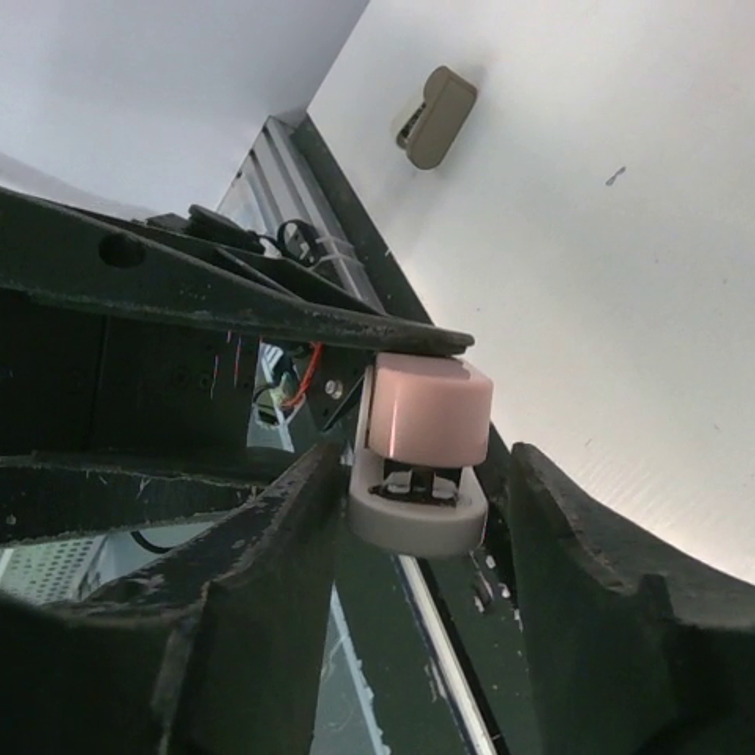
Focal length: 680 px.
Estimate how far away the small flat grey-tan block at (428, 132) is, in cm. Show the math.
Physical size ≈ 6.4 cm
Opposite edges: (411, 163), (459, 76)
Size in pixels = sqrt((459 - 411)^2 + (163 - 76)^2) = 99 px
Distance = focal length * physical size / size in pixels = 680 * 6.4 / 99 = 44.0 cm
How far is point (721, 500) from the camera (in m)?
0.270
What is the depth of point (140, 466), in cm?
15.2
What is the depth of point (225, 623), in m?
0.057
